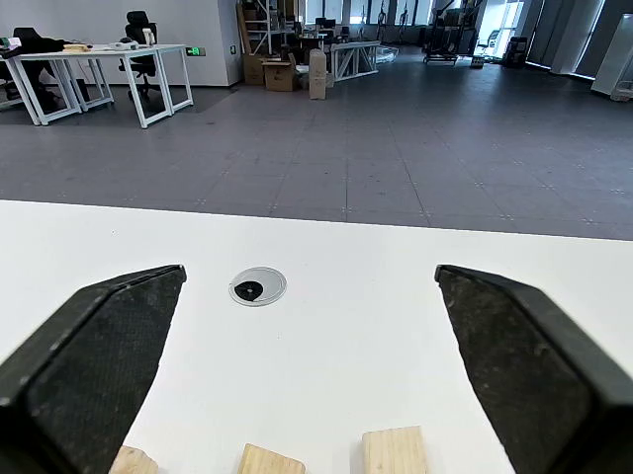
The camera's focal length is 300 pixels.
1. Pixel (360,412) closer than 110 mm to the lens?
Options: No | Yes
No
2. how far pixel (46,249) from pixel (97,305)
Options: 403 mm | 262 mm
403 mm
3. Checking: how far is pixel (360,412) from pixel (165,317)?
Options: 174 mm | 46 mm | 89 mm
174 mm
